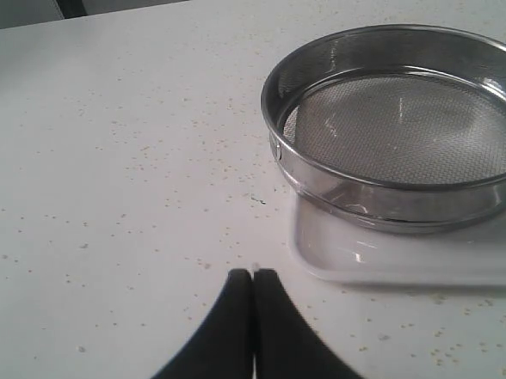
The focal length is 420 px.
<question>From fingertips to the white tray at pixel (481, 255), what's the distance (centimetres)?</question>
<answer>20.3</answer>
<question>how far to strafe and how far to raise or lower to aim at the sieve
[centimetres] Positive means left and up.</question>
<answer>-11.9, 0.2</answer>
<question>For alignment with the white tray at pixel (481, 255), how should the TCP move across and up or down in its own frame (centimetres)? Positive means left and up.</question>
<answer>-14.3, -6.0</answer>
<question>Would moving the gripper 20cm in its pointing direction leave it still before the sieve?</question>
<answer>yep</answer>
